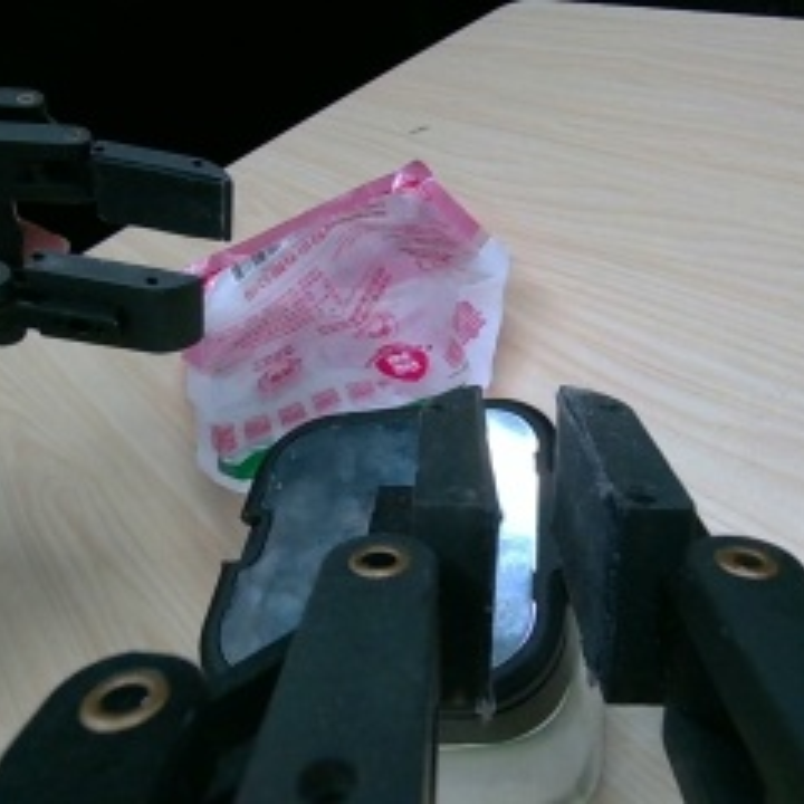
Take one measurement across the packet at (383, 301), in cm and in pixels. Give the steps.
Actual span ~ 15.4 cm
Edges: (187, 386), (504, 249)
Span in pixels = sqrt((504 - 187)**2 + (386 - 249)**2) = 345 px
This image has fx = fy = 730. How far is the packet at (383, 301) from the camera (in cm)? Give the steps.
Depth = focal length * actual span / span in pixels = 730 * 15.4 / 345 = 32.6 cm
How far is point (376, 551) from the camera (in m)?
0.07
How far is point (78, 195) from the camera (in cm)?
21.8
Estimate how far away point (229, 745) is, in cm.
6.1
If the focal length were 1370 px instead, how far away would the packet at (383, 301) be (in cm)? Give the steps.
Depth = focal length * actual span / span in pixels = 1370 * 15.4 / 345 = 61.2 cm
